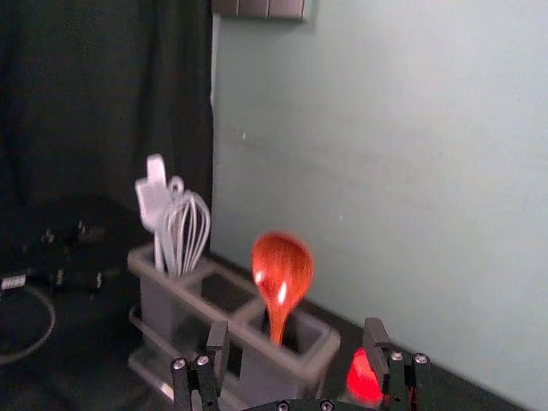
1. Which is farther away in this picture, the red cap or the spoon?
In this photo, of the red cap and the spoon, the more distant one is the spoon.
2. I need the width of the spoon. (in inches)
The width across the spoon works out to 1.8 inches.
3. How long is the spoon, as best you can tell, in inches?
The object referred to as the spoon is roughly 3.6 inches long.
